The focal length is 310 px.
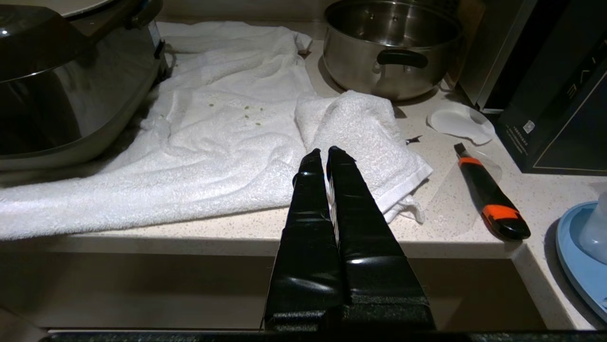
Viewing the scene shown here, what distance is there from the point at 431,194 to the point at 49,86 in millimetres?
468

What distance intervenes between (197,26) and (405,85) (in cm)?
50.2

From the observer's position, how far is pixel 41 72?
307 millimetres

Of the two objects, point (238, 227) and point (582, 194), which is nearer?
point (238, 227)

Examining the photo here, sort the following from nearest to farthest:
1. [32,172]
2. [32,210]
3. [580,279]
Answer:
1. [580,279]
2. [32,210]
3. [32,172]

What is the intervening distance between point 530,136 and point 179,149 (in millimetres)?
518

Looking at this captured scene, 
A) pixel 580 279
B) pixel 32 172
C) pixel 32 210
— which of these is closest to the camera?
pixel 580 279

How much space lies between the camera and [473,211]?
40.3 centimetres

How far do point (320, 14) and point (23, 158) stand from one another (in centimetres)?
65.3

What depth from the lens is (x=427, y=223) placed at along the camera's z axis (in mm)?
386

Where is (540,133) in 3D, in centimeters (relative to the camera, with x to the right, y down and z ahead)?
(34.1, -5.9, 43.6)

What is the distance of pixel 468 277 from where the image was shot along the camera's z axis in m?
0.430

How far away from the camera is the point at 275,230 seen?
1.209 feet

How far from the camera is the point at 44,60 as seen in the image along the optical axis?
1.007 feet

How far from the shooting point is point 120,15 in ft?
1.318

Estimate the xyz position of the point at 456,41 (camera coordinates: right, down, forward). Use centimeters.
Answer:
(25.7, -22.3, 50.8)

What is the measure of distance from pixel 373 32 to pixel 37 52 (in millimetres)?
578

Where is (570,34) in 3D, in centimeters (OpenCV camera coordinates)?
(33.8, -17.6, 38.4)

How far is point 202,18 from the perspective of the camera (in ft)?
2.458

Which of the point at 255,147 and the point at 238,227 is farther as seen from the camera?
the point at 255,147

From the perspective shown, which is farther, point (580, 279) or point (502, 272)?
point (502, 272)

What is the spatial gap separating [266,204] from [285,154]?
8.9 centimetres

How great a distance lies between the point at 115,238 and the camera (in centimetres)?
36.1
